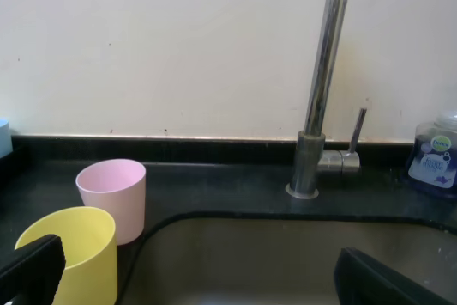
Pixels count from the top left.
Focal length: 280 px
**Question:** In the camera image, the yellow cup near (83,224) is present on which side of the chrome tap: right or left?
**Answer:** Left

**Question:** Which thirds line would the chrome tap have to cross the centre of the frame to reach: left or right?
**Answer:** Left

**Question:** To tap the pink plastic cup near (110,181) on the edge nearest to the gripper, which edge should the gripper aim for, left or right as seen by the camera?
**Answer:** Right

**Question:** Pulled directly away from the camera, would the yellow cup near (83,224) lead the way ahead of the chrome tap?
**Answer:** No

